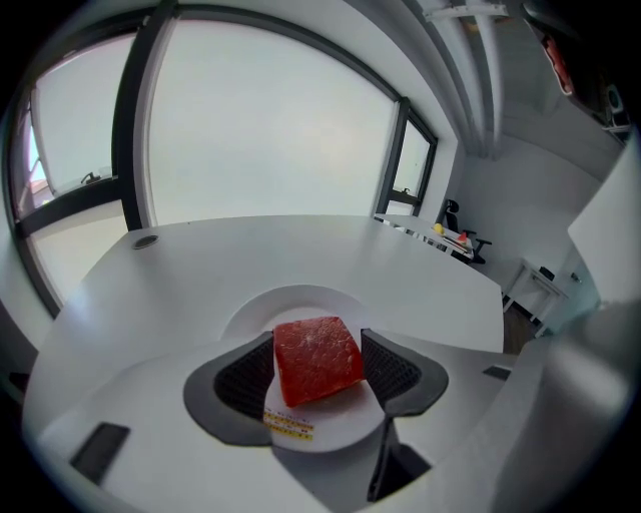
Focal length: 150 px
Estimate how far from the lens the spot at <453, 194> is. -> 1.627 m.
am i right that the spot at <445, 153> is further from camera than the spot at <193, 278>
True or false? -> True.
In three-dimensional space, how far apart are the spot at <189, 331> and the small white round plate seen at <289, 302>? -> 0.120 m.
